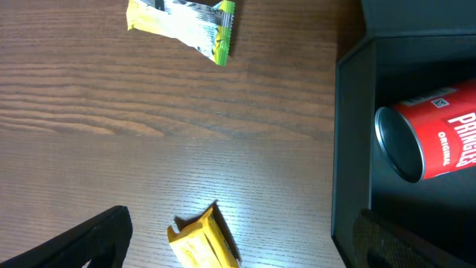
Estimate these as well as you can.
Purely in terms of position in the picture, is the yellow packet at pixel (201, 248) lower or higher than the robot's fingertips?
lower
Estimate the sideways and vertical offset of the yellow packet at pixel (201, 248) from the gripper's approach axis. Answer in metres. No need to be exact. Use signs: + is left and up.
0.04, -0.14
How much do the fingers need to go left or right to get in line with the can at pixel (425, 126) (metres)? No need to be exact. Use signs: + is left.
-0.14
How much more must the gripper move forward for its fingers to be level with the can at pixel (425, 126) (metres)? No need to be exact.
0.09
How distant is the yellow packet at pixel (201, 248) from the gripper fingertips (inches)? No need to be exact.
7
